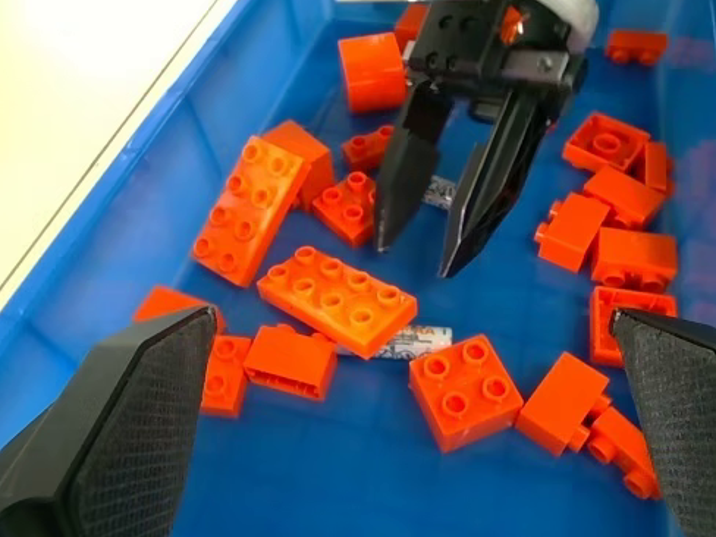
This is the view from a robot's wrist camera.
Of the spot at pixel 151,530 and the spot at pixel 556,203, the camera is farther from the spot at pixel 556,203.
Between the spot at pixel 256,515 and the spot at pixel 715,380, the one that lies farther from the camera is the spot at pixel 256,515.
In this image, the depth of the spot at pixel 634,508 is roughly 184 millimeters.
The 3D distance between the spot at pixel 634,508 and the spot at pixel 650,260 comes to 95 millimeters.
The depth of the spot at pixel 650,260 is 226 millimeters.
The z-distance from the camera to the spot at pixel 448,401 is 193 millimeters.
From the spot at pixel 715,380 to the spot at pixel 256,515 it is 160 millimeters.
